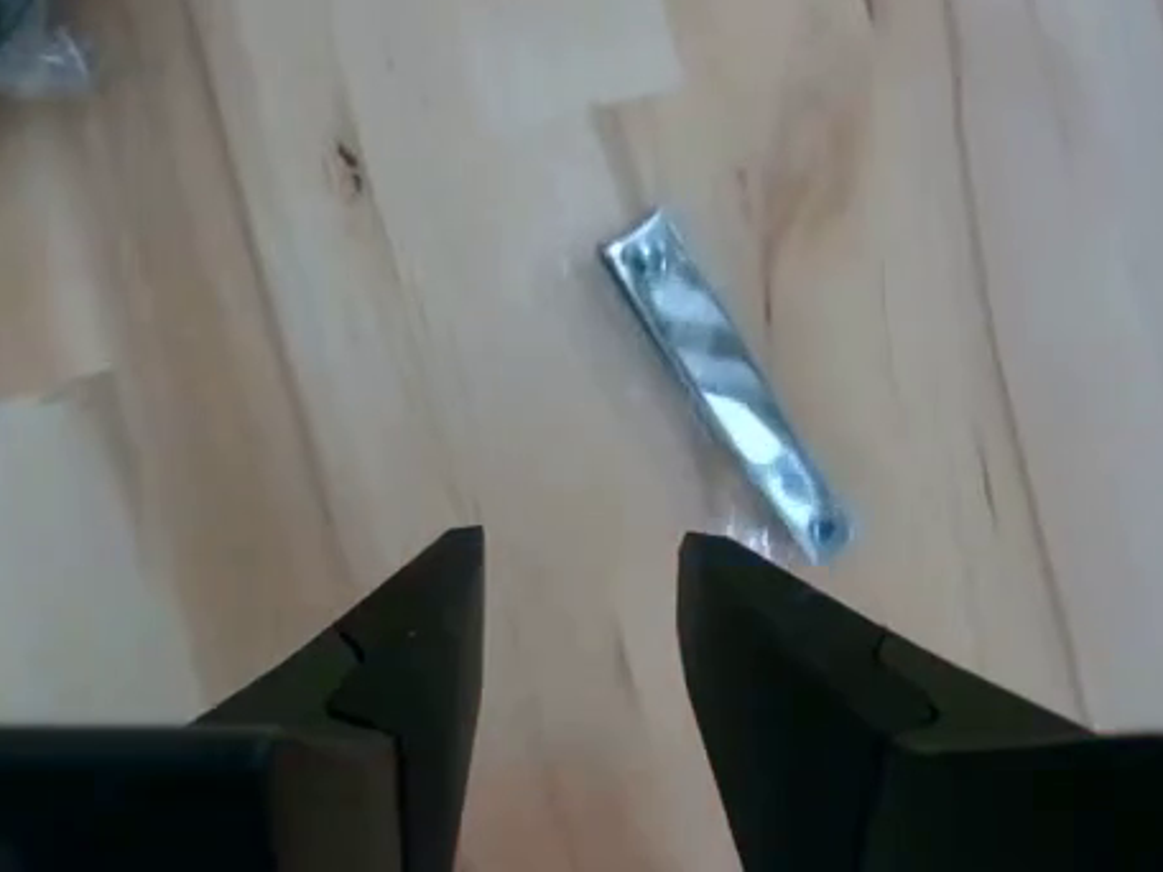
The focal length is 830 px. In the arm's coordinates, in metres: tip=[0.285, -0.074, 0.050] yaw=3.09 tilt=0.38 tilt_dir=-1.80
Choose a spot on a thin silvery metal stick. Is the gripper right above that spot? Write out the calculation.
Thin silvery metal stick: at (723, 391)
Going straight down, the gripper lands at: (532, 510)
Error right in the image: about 0.041 m
Error up in the image: about 0.025 m
Image right, in the arm's axes = (cos(yaw), sin(yaw)) = (cos(3.09), sin(3.09)) = (-0.999, 0.052)
Image up, in the arm's axes = (-sin(yaw), cos(yaw)) = (-0.052, -0.999)
Move = error right * image right + error up * image up = 0.041 * (-0.999, 0.052) + 0.025 * (-0.052, -0.999) = (-0.042, -0.023) m
Goal = tip + move = (0.285, -0.074) + (-0.042, -0.023) = (0.243, -0.097) m
Distance to move = sqrt((-0.042)^2 + (-0.023)^2) = 0.048 m
Lined up (within 0.02 m)? 0.048 >= 0.02, so no
